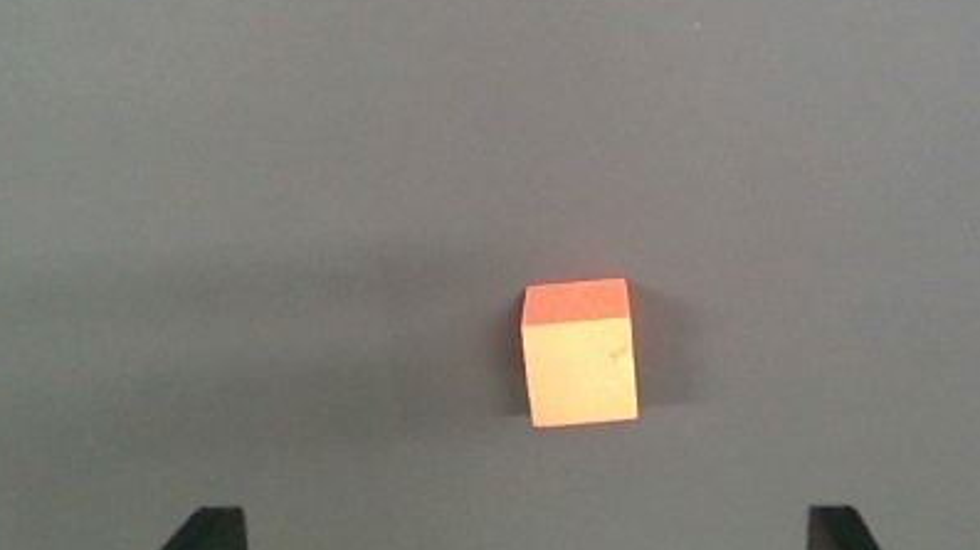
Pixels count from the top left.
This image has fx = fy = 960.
Please check if the orange block at pixel column 578, row 353's width goes beyond 120 mm.
Answer: No
What depth would a depth sensor at the camera report for the orange block at pixel column 578, row 353?
Answer: 527 mm
